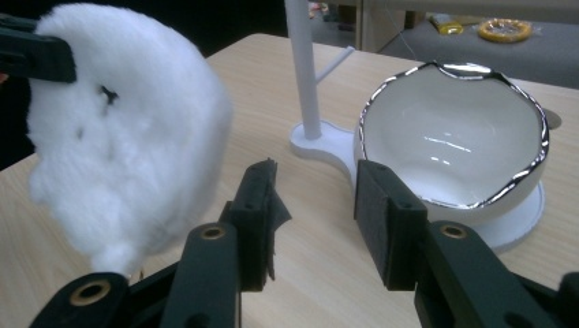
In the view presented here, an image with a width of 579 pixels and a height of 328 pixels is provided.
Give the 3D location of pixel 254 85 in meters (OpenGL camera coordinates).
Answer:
(-0.057, 0.131, -0.494)

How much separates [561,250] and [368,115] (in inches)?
7.37

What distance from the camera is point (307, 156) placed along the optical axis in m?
0.347

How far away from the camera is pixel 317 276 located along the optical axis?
0.246 meters

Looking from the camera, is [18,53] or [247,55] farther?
[247,55]

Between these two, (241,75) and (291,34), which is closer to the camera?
(291,34)

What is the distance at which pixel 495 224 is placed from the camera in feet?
0.797

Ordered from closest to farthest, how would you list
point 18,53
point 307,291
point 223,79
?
point 18,53
point 307,291
point 223,79

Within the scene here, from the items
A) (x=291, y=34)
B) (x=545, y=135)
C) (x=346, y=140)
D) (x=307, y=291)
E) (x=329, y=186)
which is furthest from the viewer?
(x=346, y=140)

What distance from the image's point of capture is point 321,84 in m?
0.467

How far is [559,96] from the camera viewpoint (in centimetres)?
37.2

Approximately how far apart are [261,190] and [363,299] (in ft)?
0.613

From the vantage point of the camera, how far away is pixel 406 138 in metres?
0.249

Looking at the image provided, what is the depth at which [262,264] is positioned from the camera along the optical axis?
7.5cm

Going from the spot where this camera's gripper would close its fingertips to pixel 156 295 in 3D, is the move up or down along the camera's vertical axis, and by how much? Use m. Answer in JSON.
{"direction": "down", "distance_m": 0.022}

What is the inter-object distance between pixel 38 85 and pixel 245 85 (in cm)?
34.8

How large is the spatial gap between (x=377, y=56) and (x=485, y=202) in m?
0.384

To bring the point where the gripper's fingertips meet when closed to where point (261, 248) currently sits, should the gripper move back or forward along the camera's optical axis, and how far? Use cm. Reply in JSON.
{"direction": "back", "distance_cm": 3.9}

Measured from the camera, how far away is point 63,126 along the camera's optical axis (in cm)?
16.9

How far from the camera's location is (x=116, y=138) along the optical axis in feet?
0.540

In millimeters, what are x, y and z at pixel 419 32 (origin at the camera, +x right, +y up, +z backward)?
(889, 896, -2004)

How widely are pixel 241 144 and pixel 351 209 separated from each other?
17.2 centimetres

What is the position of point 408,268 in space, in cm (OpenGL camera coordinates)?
(3.0, -2.6, -7.5)

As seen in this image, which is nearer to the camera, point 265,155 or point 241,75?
point 265,155

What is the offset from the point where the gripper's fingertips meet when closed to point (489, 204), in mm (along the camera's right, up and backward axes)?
(120, -19, -77)

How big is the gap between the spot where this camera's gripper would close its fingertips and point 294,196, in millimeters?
201

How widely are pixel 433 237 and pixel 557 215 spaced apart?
279mm
